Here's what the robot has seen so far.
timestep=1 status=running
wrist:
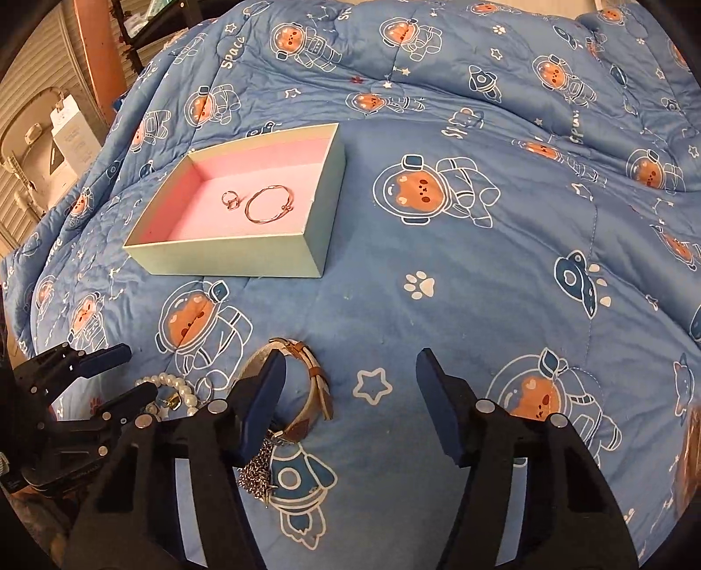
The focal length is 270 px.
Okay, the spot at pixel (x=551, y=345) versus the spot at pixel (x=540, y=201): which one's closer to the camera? the spot at pixel (x=551, y=345)
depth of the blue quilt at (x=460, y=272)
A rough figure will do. 7 in
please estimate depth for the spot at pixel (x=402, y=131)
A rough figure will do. 10 in
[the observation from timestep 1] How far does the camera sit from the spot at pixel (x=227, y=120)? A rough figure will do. 14 in
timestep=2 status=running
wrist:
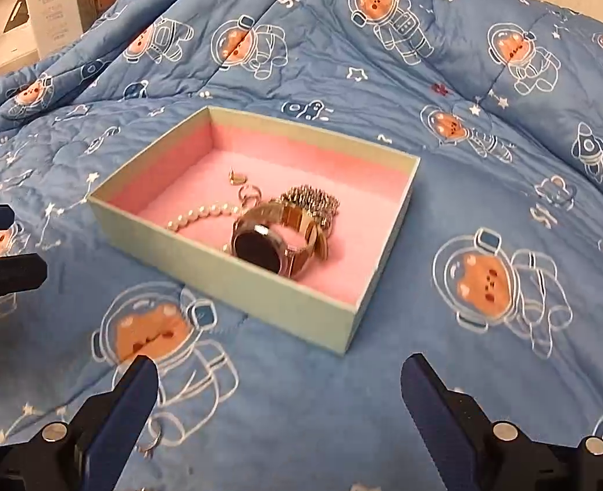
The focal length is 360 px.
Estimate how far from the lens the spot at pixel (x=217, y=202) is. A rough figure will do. 11 in
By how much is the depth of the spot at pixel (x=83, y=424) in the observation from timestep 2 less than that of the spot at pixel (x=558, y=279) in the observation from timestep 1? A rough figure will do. 4 in
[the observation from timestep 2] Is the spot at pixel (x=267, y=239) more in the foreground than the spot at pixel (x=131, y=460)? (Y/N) N
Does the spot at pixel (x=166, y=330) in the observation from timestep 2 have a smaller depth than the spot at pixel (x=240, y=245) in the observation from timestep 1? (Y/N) N
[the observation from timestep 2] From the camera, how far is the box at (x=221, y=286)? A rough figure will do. 8 in
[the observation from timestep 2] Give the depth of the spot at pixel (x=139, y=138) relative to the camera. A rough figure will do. 14 in
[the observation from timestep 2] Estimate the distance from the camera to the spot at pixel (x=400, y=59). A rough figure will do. 16 in
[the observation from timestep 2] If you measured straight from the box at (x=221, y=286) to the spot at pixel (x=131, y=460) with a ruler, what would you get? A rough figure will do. 4 in
